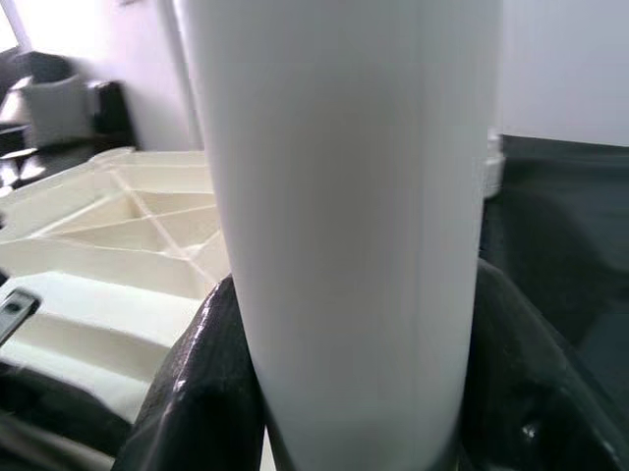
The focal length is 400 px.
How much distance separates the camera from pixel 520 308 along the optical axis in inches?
2.49

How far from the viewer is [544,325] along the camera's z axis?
62 mm

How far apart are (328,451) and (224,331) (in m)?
0.02

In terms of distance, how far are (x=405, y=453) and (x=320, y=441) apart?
0.01 m

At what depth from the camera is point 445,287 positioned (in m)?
0.05

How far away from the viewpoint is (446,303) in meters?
0.06

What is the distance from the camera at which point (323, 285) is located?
5.2cm

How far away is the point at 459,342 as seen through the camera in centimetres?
5.7

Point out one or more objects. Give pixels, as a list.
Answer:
- tube [344, 196]

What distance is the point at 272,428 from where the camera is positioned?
0.06 metres

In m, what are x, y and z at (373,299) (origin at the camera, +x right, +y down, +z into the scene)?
(0.008, 0.009, 0.052)

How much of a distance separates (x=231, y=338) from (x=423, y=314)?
29 millimetres

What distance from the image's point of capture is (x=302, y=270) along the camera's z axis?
5.2cm

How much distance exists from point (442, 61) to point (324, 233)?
2.5 centimetres

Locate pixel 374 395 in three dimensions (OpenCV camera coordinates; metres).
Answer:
(0.008, 0.023, 0.055)
